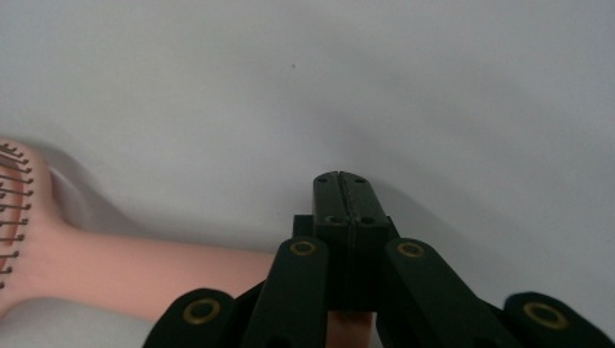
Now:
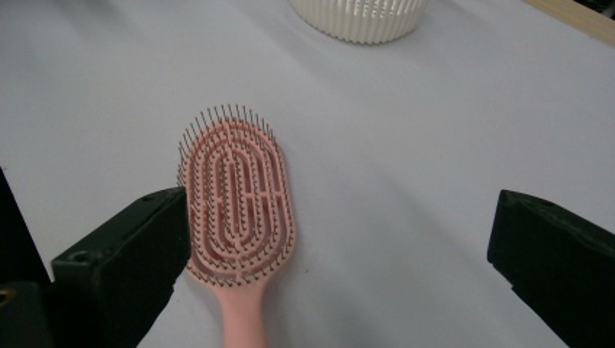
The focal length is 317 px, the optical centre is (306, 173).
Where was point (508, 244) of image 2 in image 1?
on the gripper
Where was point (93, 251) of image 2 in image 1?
on the gripper
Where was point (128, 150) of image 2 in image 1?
out of view
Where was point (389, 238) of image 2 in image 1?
[199, 255]
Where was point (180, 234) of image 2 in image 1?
on the gripper
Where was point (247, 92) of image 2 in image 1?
out of view
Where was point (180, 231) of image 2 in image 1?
on the gripper
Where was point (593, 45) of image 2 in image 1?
out of view
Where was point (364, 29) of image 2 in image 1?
out of view
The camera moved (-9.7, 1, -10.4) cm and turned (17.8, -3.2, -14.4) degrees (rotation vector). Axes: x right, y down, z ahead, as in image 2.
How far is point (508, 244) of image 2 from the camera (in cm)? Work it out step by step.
In image 1: it moves with the camera, so can't triangulate
Depth by eye ≈ 8.2 cm
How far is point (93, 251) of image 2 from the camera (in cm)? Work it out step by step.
In image 1: it moves with the camera, so can't triangulate
Depth by eye ≈ 5.7 cm
